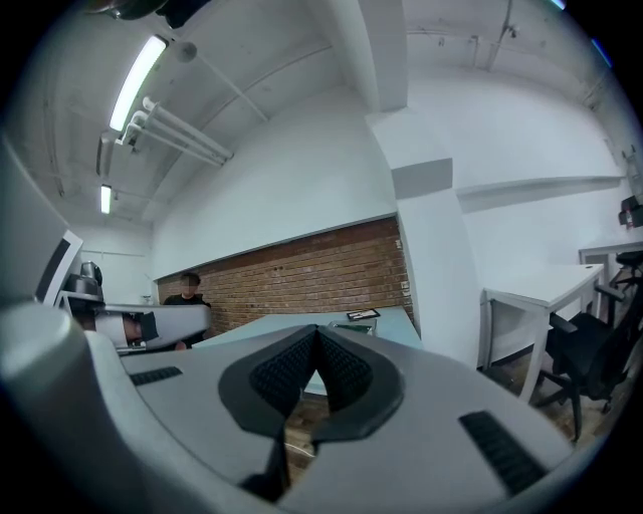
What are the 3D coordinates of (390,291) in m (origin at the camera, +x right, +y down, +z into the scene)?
(0.534, 0.293, 1.067)

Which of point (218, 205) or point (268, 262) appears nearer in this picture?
point (268, 262)

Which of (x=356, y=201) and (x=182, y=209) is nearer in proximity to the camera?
(x=356, y=201)

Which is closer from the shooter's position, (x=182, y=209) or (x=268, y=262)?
(x=268, y=262)

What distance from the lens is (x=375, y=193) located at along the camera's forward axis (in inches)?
40.45

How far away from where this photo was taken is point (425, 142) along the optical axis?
2.348 ft

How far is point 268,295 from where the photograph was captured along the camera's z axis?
57.52 inches

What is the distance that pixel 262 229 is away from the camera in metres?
1.37

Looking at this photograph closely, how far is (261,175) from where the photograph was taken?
144.2 cm

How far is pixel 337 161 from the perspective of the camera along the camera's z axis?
115.1cm

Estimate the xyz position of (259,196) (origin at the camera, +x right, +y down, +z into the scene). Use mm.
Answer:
(-599, -570, 1422)

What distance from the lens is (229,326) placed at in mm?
1668

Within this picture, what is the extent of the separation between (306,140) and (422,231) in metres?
1.31

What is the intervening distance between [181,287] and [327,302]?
1696mm

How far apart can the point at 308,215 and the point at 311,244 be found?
26.2 centimetres

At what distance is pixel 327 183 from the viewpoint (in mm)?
1167

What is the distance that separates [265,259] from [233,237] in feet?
1.47

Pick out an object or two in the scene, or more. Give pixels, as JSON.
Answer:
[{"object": "holder", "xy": [357, 326]}]
